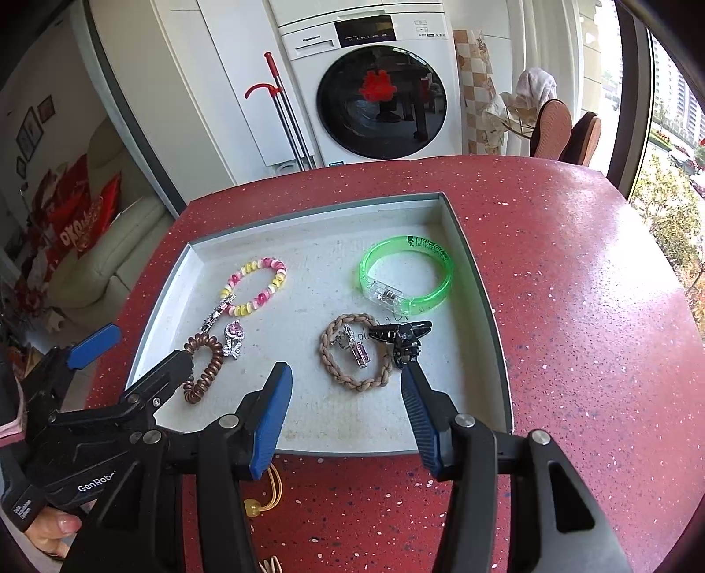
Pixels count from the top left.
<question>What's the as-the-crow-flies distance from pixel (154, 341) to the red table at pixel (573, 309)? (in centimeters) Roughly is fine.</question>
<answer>Pixel (154, 341) and the red table at pixel (573, 309) sit about 38cm from each other.</answer>
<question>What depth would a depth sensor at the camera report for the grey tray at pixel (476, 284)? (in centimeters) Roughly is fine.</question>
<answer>Along the camera's viewing axis, the grey tray at pixel (476, 284) is 17cm out.</answer>
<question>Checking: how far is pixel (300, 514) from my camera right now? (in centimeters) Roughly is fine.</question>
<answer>The camera is separated from pixel (300, 514) by 13cm.</answer>
